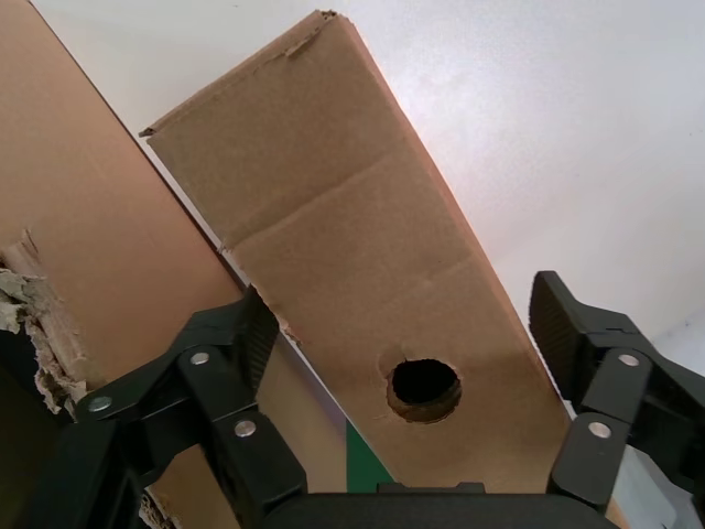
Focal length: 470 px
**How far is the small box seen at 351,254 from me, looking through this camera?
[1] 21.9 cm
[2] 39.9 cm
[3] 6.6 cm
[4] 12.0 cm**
[4] 12.0 cm

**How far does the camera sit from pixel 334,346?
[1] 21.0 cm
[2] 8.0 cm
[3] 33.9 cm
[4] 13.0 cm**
[4] 13.0 cm

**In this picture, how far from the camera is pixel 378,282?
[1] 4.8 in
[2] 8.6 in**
[1] 4.8 in

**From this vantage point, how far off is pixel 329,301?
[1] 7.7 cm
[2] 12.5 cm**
[2] 12.5 cm

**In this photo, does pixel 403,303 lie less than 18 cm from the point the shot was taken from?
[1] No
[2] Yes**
[2] Yes

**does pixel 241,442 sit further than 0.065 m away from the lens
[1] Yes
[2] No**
[1] Yes

